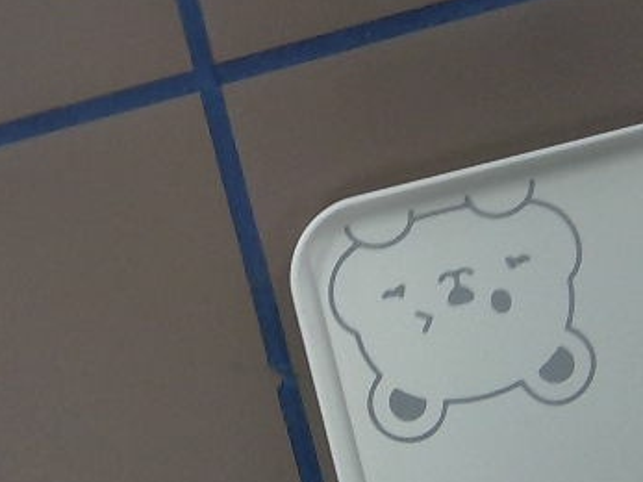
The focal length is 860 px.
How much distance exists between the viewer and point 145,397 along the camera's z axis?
38.4 centimetres

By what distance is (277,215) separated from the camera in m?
0.384

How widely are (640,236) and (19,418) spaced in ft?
0.944

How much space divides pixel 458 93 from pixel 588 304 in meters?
0.109

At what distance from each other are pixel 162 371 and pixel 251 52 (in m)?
0.148

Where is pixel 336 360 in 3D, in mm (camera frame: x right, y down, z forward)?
(6, 53, 383)

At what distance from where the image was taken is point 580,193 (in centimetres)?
38.4

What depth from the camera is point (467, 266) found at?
0.384 metres

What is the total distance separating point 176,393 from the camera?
1.261 feet

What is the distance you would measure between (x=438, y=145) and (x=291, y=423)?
0.459 ft

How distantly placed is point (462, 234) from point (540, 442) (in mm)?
98

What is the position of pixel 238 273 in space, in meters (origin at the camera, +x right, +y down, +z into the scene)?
(-0.037, 0.014, 0.384)

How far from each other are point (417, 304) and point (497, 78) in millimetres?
106

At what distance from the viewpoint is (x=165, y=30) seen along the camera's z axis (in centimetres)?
38.1

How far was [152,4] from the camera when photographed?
1.250ft

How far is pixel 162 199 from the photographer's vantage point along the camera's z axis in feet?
1.256

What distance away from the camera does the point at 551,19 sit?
1.260ft

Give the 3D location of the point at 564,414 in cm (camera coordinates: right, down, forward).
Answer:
(10.7, 7.6, 38.5)
